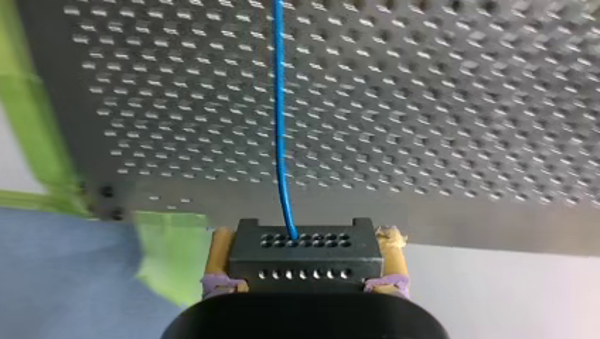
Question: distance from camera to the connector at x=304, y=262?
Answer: The camera sees the connector at x=304, y=262 at a depth of 4.3 inches.

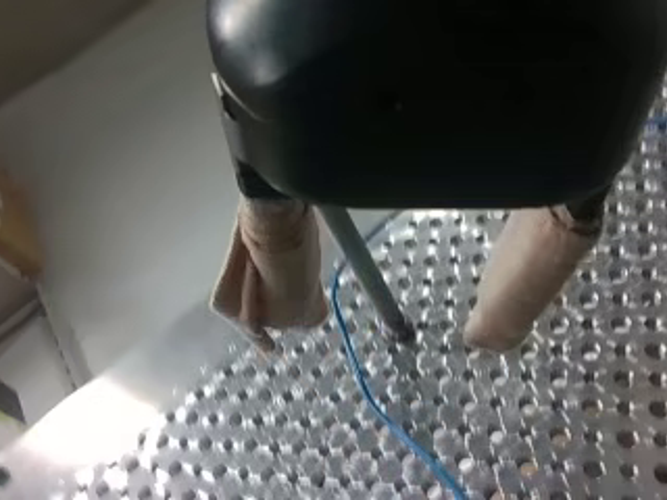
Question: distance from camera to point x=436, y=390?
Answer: The camera sees point x=436, y=390 at a depth of 12.3 inches.

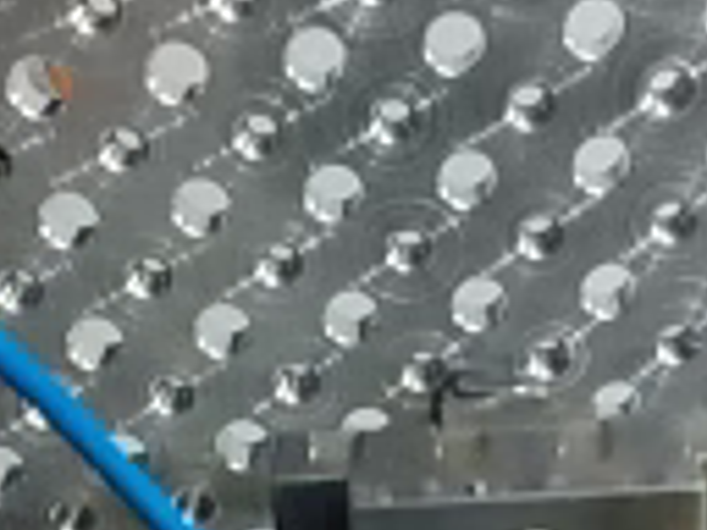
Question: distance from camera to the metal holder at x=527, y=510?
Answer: The camera sees the metal holder at x=527, y=510 at a depth of 4.7 inches.

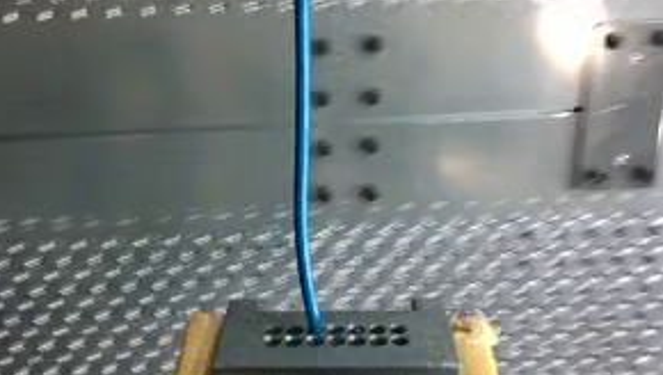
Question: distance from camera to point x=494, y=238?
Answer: The camera sees point x=494, y=238 at a depth of 17.6 inches.

